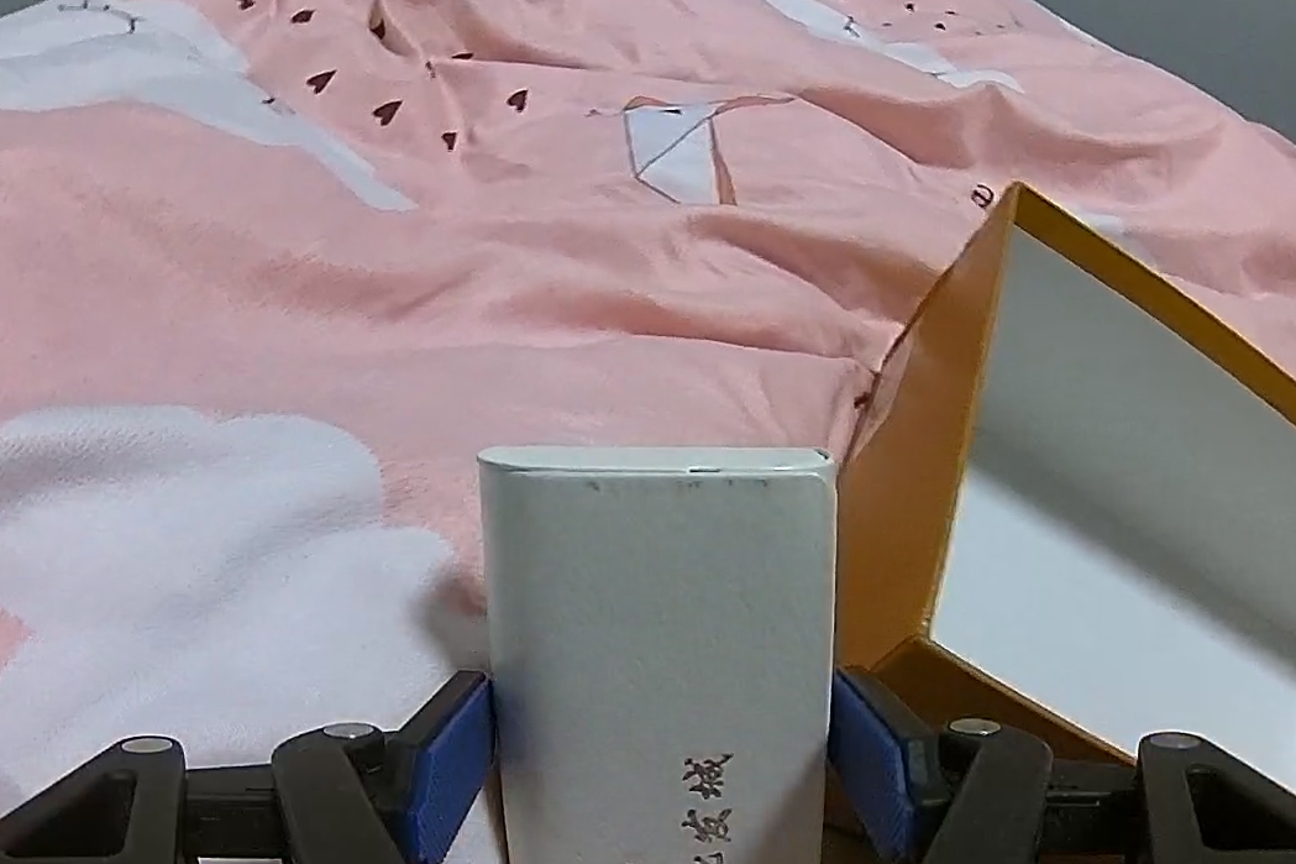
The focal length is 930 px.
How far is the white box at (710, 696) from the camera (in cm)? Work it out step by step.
True size ≈ 4.8 cm
Edges: (496, 696), (827, 696)
Size in the image = 827 − 496 = 331 px
Distance from the camera = focal length × true size ÷ size in the image = 930 × 4.8 ÷ 331 = 13.5 cm
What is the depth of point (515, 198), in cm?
39.8
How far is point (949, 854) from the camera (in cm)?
7.4
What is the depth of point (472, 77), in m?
0.448
